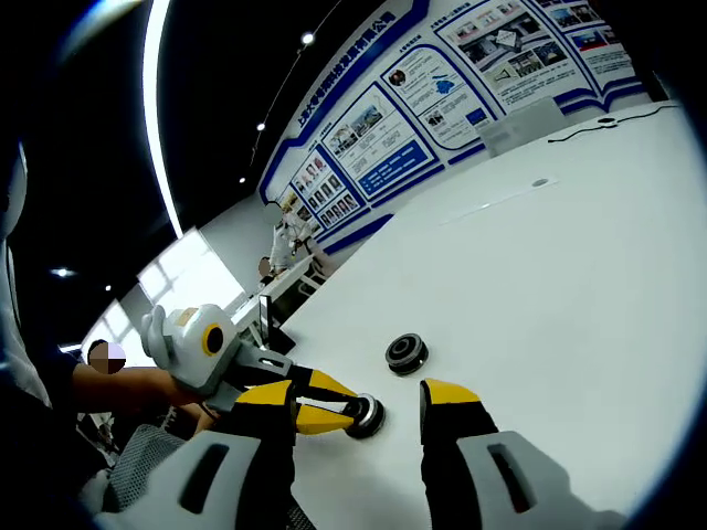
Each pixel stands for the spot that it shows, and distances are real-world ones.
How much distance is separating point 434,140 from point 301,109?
180.3 cm

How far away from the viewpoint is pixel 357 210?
10.473ft

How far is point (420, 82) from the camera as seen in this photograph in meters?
1.55

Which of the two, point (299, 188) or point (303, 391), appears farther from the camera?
point (299, 188)

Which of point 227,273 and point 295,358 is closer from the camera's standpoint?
point 295,358

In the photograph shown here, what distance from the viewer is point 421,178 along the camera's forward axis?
2310 mm

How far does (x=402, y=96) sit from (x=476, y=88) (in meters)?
0.73

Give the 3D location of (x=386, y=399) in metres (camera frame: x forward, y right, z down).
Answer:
(0.200, 0.027, 0.121)

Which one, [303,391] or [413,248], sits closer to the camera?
[303,391]

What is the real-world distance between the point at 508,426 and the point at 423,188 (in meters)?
2.57

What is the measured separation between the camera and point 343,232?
145.33 inches

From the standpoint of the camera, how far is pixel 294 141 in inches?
115.66

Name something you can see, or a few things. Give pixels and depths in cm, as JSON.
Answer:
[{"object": "held wheel", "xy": [367, 415], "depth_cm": 17.0}]

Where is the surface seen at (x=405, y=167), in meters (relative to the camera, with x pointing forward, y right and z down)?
(2.321, 0.521, -1.149)

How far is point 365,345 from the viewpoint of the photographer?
31.0cm

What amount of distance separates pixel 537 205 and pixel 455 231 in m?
0.18

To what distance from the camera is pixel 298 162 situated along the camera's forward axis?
10.412ft

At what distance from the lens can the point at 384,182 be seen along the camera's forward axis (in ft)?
8.60
